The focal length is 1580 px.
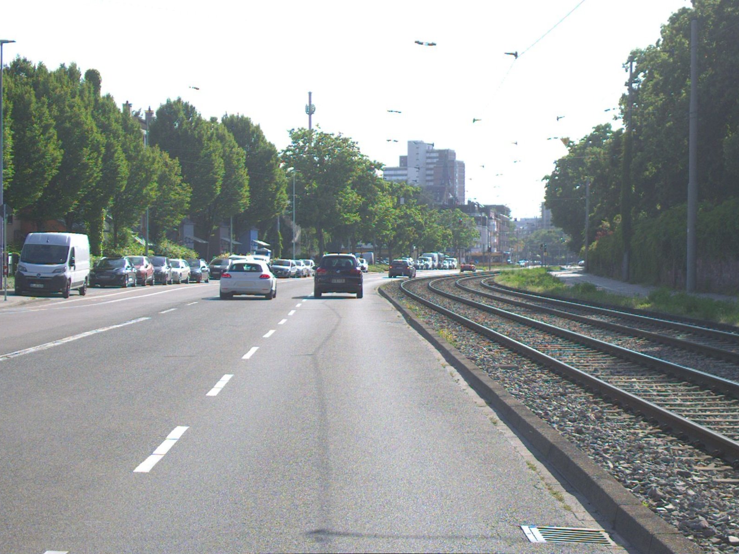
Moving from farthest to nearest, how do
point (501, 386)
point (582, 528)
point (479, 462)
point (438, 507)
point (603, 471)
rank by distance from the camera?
point (501, 386)
point (479, 462)
point (603, 471)
point (438, 507)
point (582, 528)

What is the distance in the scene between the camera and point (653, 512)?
29.6 ft

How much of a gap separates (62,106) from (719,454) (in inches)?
2399

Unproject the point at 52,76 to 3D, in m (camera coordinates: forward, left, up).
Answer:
(79.58, 15.94, 9.99)

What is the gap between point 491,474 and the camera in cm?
1139

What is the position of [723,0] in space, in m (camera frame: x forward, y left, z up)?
(65.20, -14.59, 11.34)

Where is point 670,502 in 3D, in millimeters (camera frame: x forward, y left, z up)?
(9711, -1848, -1378)

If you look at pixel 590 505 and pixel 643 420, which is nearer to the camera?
pixel 590 505

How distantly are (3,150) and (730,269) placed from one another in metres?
30.4

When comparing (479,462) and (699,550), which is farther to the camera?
(479,462)

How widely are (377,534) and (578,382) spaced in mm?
11586

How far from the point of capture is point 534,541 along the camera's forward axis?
868 cm

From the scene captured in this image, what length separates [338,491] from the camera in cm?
1031

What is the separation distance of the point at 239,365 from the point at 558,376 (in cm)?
428

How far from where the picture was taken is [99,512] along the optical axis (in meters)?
9.36

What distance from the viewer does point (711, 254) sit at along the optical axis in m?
59.3

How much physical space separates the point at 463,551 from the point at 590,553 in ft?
2.19

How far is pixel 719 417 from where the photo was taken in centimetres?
1609

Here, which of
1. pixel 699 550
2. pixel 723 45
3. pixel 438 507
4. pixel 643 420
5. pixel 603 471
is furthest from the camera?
pixel 723 45

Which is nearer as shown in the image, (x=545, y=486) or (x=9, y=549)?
(x=9, y=549)

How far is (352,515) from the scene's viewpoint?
937 centimetres

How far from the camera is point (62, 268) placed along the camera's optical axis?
2382 inches

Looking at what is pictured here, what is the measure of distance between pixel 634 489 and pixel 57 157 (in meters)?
62.8
